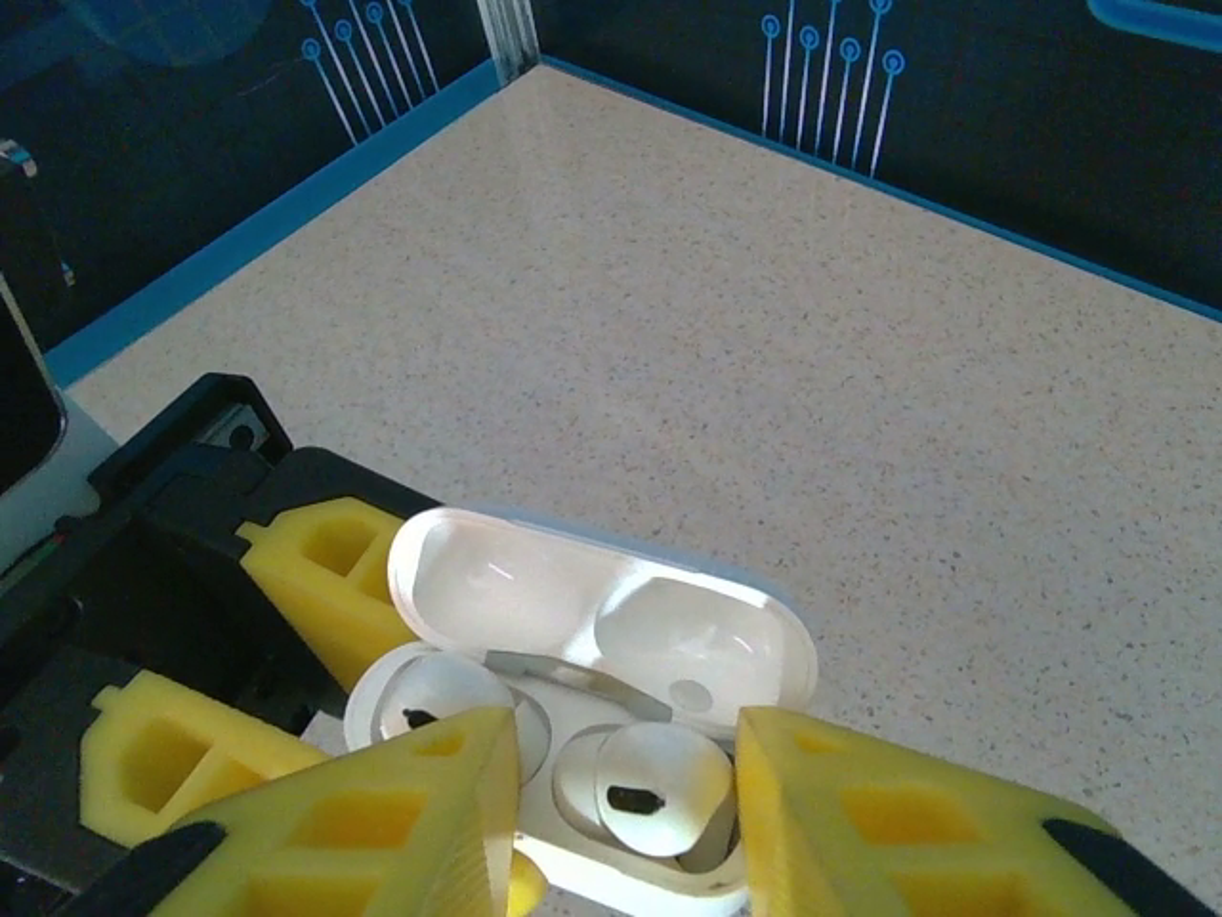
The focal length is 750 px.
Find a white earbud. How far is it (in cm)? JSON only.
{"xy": [646, 788], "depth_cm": 8.7}
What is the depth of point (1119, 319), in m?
0.496
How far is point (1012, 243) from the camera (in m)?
0.549
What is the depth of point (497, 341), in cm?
56.1
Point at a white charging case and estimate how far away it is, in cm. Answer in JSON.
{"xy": [613, 635], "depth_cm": 9.8}
